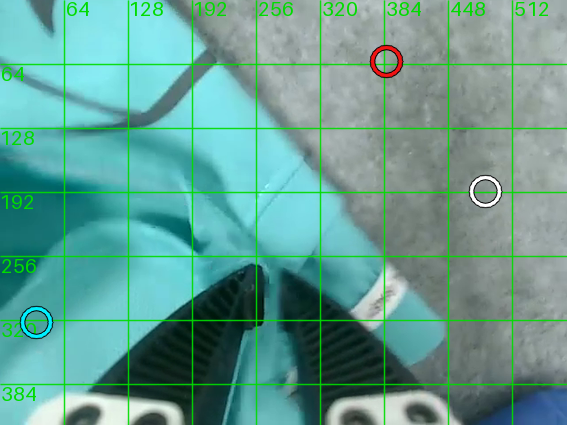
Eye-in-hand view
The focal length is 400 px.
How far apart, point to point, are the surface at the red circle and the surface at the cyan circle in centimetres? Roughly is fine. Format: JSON {"estimate_cm": 15}
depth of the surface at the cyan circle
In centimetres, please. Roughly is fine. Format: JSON {"estimate_cm": 13}
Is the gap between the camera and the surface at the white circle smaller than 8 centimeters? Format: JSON {"estimate": false}
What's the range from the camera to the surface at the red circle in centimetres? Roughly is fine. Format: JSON {"estimate_cm": 14}
